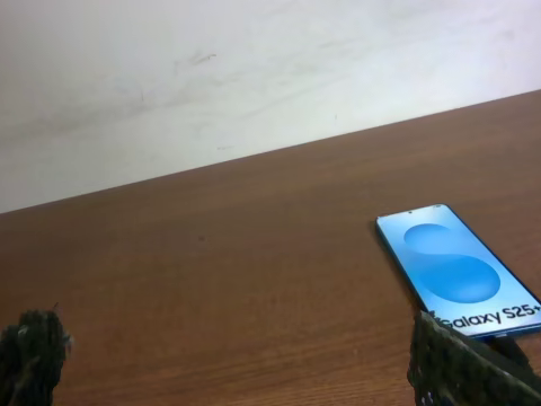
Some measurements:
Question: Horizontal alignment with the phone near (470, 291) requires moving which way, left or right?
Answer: Right, I think.

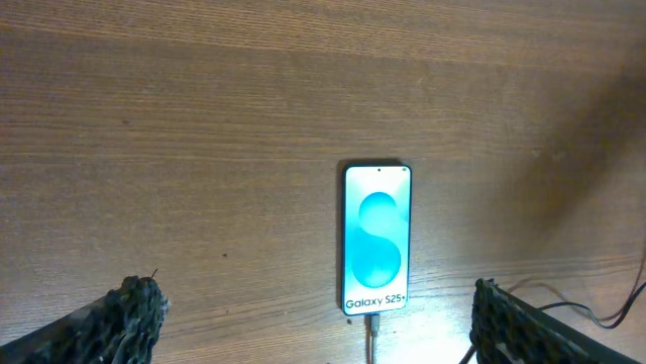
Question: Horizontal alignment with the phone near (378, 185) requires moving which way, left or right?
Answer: Right, I think.

